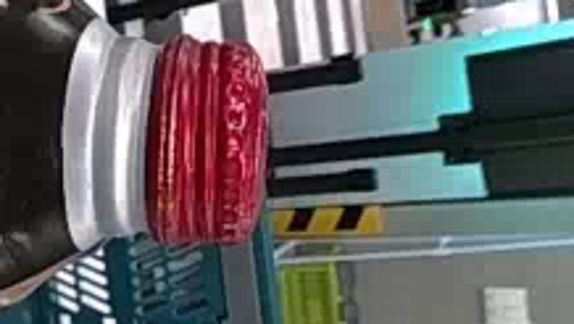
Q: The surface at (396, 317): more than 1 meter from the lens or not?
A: yes
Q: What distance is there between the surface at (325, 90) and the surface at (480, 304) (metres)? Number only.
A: 0.93
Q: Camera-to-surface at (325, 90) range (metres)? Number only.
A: 2.26
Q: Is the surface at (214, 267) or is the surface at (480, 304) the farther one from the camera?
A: surface at (480, 304)
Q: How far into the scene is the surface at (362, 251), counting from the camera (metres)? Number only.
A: 2.24
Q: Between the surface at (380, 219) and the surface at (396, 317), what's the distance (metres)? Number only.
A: 0.37
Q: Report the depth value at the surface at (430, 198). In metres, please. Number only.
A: 2.14
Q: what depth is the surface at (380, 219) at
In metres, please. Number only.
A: 2.17
